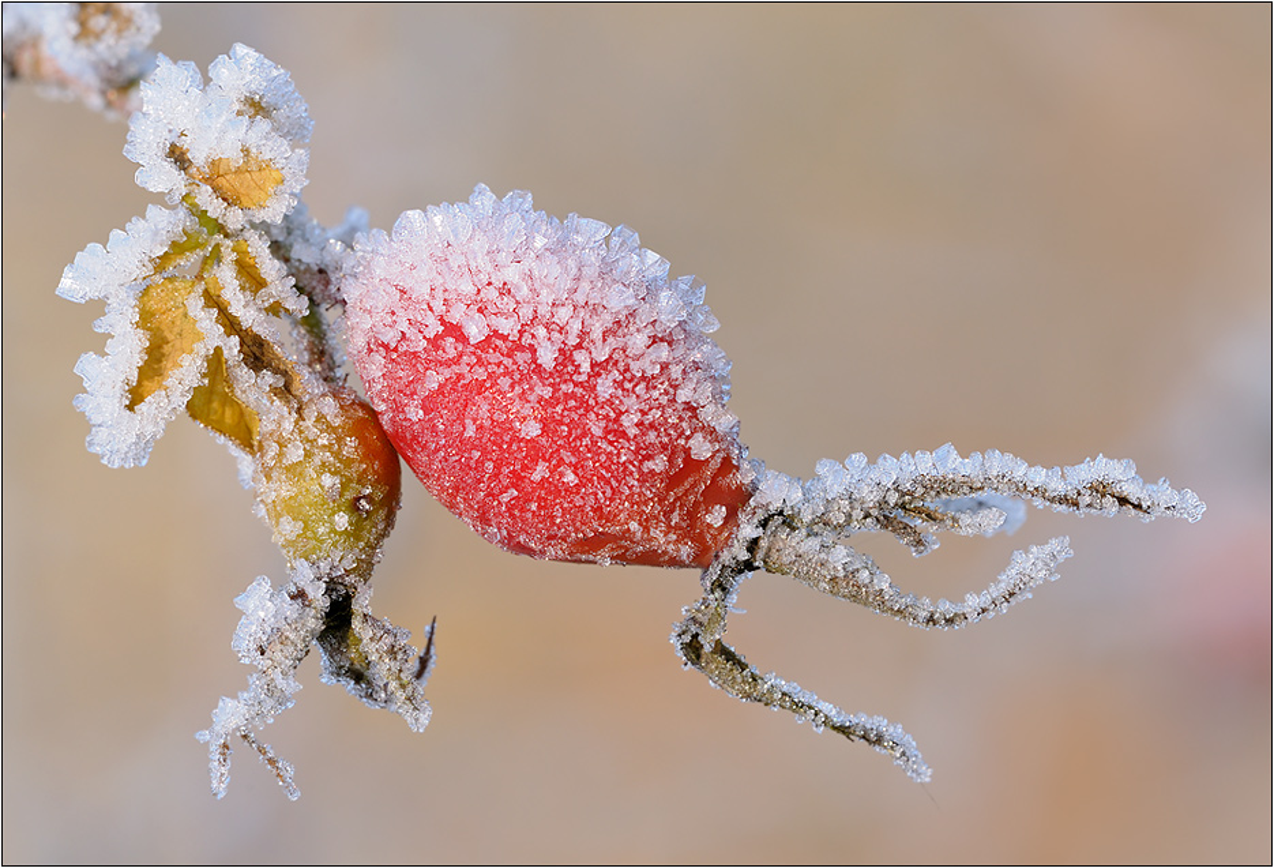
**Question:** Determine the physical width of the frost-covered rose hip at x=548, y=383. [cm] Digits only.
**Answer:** 1.4

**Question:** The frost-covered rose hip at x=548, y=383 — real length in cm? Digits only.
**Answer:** 2.0

